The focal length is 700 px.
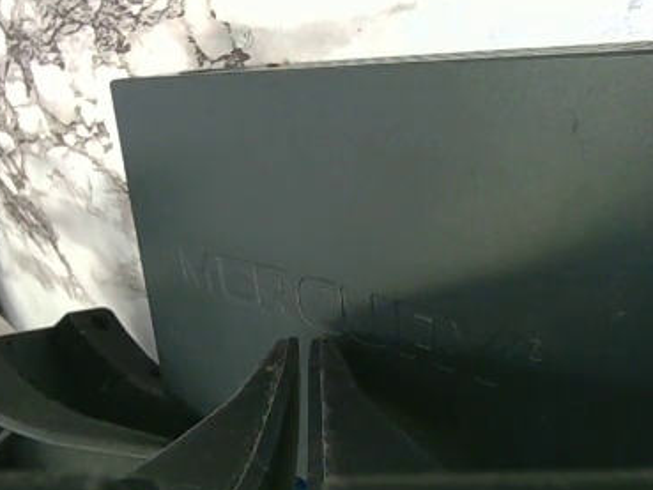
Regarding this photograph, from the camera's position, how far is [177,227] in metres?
0.18

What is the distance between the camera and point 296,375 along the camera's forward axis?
0.12 m

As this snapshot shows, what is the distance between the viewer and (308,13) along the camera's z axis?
0.17m

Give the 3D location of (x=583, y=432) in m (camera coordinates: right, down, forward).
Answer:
(0.040, 0.029, 0.107)

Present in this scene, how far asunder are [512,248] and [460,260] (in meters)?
0.01

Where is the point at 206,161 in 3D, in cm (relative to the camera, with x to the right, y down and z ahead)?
(-2.8, -2.0, 16.5)

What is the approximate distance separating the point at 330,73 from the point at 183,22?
0.09m

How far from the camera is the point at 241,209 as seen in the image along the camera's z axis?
0.16 meters

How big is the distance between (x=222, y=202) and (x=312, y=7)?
0.05m

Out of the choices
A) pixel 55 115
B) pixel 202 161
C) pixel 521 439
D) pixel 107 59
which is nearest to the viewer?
pixel 521 439

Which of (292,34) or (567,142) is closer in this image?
(567,142)

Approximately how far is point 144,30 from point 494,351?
160 mm

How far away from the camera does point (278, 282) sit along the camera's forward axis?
15.7 centimetres

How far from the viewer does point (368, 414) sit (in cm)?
9.9

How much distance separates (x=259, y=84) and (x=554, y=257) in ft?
0.23

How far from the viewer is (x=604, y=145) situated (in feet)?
0.30

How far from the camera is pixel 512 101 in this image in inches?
3.99

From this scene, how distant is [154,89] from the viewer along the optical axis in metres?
0.17

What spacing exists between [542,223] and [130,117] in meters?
0.12

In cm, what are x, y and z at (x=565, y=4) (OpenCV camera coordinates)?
(4.1, -4.1, 11.9)

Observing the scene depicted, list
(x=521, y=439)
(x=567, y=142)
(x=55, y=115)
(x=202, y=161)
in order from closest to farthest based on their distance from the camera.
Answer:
(x=567, y=142) → (x=521, y=439) → (x=202, y=161) → (x=55, y=115)

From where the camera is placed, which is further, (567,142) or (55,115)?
(55,115)
